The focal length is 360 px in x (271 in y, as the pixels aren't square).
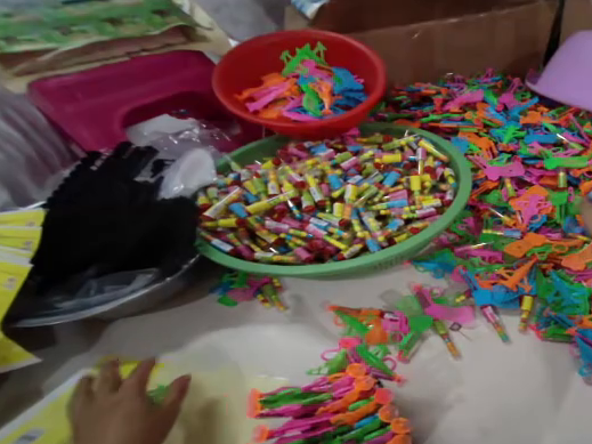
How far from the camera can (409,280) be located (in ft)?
1.557

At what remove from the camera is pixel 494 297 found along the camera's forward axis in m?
0.385

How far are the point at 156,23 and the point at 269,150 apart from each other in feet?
0.760

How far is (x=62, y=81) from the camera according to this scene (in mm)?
649

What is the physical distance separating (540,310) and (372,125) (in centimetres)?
44.5

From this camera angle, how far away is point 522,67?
2.302 feet

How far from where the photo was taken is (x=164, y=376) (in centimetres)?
49.8

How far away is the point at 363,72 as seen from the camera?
564mm

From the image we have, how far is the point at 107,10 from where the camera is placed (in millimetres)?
620

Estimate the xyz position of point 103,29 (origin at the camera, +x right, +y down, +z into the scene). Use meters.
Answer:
(-0.212, -0.306, 0.612)

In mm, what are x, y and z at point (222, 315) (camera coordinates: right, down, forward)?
(-94, 171, 542)

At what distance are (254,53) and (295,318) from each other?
476mm

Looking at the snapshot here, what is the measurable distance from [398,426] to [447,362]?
169 millimetres

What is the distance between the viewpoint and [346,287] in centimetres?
50.2

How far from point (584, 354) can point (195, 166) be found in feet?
1.890

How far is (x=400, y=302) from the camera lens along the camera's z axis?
17.35 inches

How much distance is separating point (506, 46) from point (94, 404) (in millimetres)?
931

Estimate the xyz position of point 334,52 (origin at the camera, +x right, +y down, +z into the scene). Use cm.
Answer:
(6.5, -32.0, 58.5)
